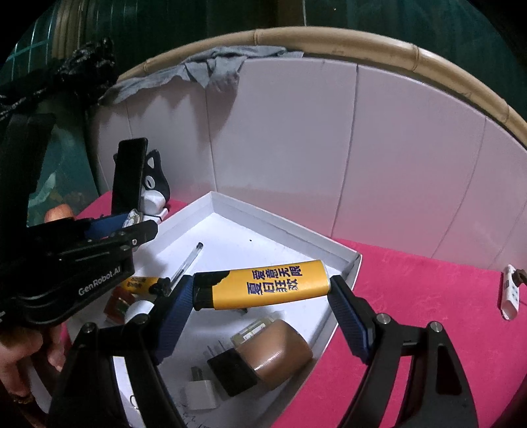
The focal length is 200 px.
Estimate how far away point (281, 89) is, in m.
0.20
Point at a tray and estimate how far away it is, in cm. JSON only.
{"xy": [279, 220], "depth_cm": 27.5}
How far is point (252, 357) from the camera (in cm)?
13.1
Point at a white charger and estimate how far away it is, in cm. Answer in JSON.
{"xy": [201, 391], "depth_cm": 11.9}
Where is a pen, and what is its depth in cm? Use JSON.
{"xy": [187, 260], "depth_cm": 26.3}
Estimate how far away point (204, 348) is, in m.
0.17
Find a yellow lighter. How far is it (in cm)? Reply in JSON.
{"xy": [270, 285], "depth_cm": 10.5}
